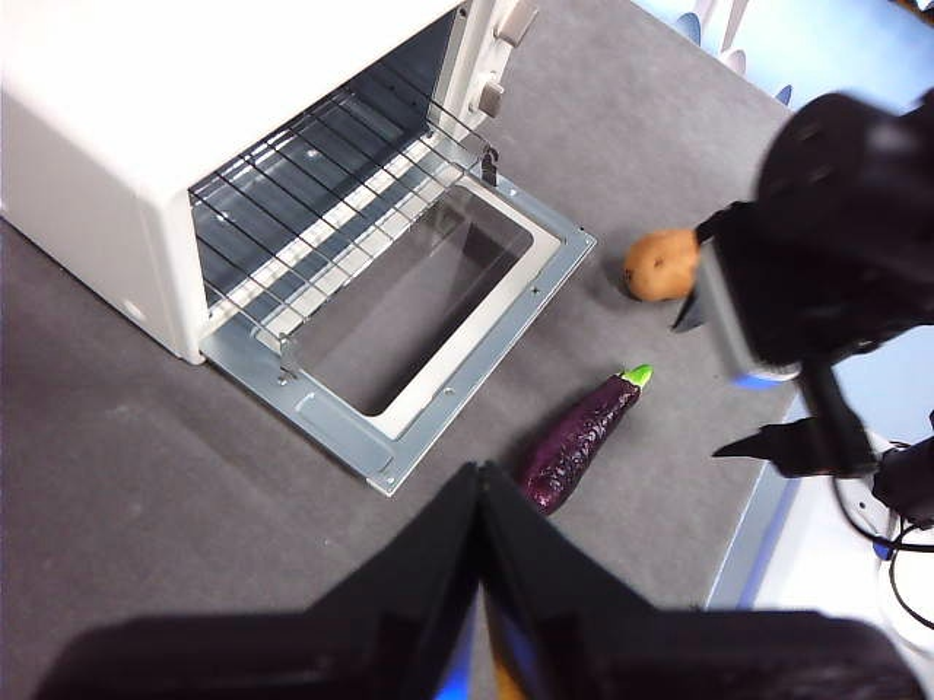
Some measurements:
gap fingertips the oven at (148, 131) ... 0.28 m.
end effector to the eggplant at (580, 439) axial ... 0.33 m.
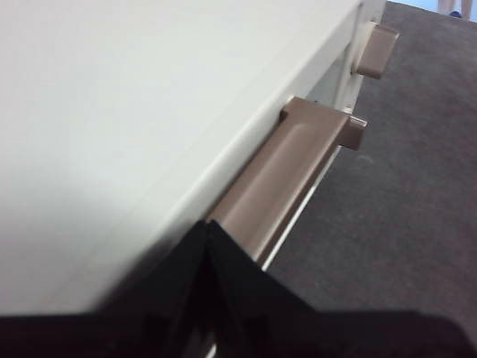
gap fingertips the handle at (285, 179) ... 0.05 m.
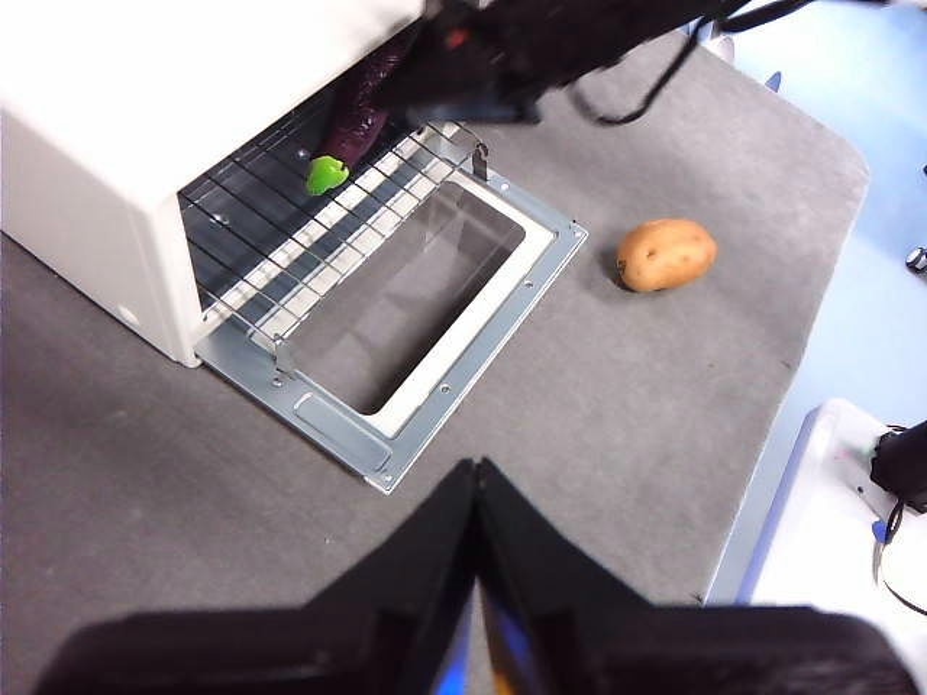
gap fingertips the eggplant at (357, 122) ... 0.41 m.
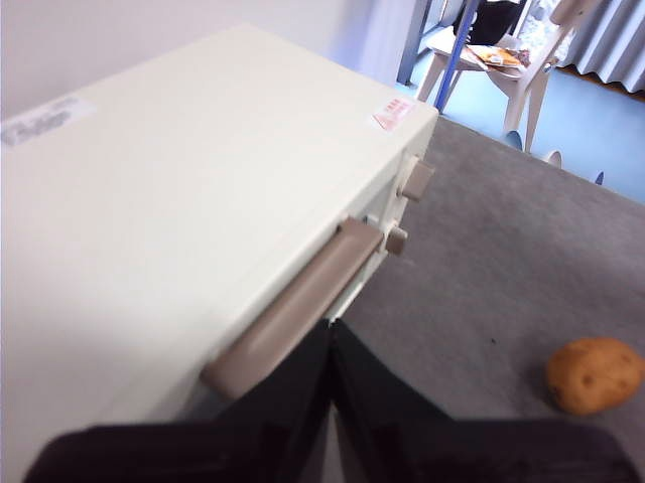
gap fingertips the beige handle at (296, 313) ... 0.11 m.
